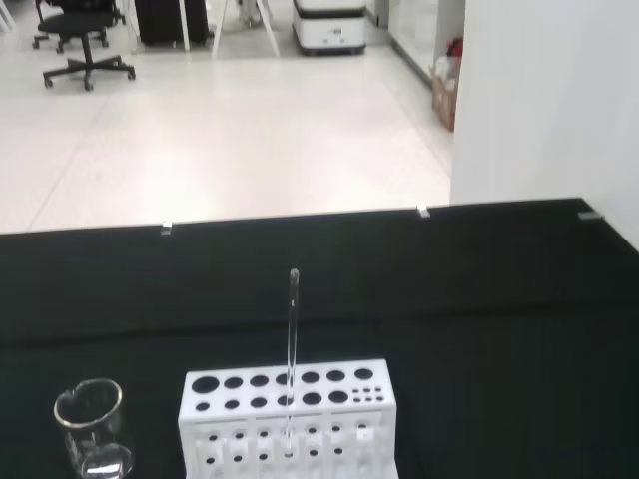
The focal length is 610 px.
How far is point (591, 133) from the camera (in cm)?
120.2
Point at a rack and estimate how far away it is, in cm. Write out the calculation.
Position in the image: (245, 392)
Edges: (179, 422), (395, 418)
Size in the image = sqrt((395 - 179)^2 + (422 - 418)^2) = 216 px
Real size ≈ 22.7 cm
Distance from the camera = focal length * real size / size in the image = 610 * 22.7 / 216 = 64.1 cm
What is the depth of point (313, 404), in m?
0.66
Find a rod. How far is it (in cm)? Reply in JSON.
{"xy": [292, 349], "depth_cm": 62.5}
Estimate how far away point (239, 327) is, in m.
0.90
